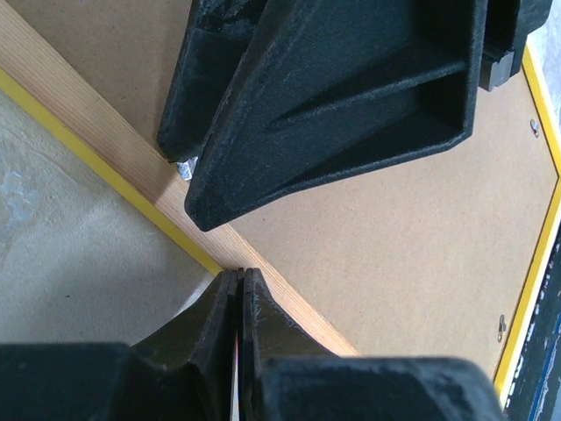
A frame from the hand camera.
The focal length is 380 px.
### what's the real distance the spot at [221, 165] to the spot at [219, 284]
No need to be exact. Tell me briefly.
4cm or so.

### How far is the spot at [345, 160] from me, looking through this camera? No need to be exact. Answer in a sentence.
It's about 11cm away.

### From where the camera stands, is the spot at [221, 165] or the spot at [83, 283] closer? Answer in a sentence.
The spot at [221, 165] is closest.

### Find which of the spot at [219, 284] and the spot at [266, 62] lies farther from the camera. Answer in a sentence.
The more distant is the spot at [219, 284].

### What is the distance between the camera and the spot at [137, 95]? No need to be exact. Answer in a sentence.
I'd estimate 13cm.

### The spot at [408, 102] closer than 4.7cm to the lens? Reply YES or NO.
NO

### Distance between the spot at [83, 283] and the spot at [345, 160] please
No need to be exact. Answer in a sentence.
It's about 10cm.

